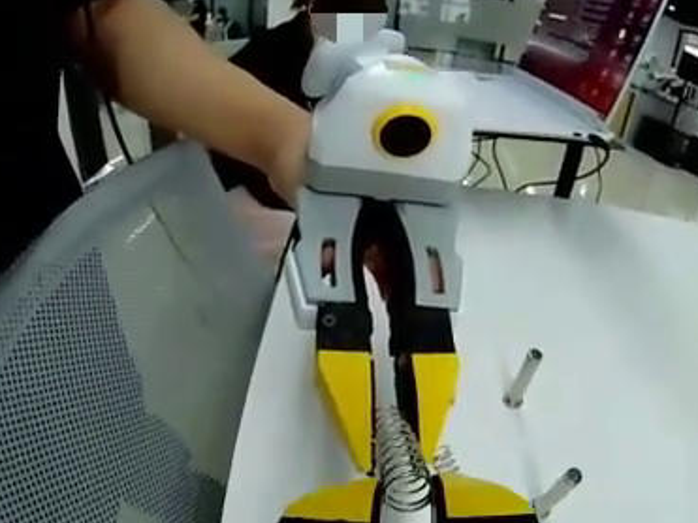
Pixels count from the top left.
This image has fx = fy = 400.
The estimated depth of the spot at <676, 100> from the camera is 135.9 in.
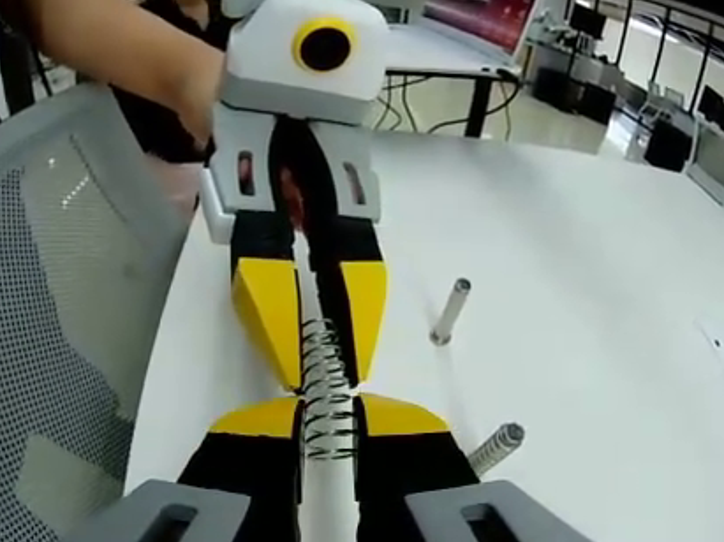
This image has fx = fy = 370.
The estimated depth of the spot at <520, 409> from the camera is 9.5 in.
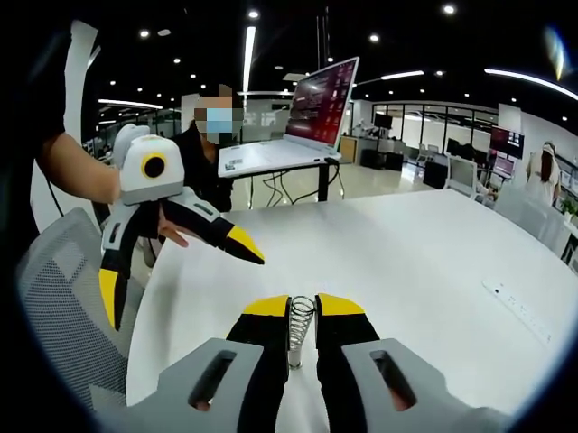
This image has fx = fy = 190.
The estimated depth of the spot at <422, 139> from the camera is 180.9 in.
